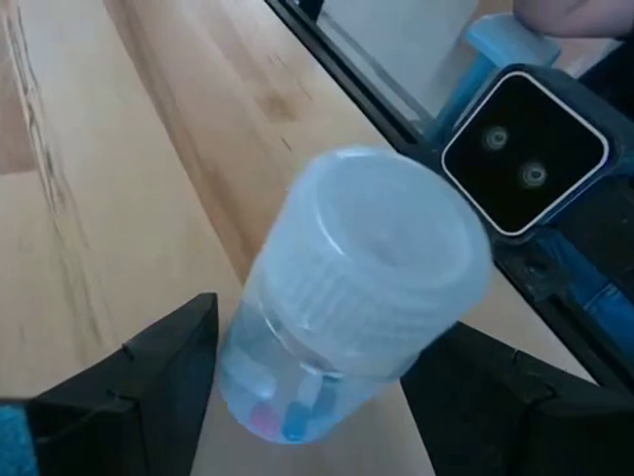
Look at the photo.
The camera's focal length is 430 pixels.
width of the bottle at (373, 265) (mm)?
35mm, roughly.
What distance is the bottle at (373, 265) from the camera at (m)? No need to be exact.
Roughly 0.06m from the viewpoint.
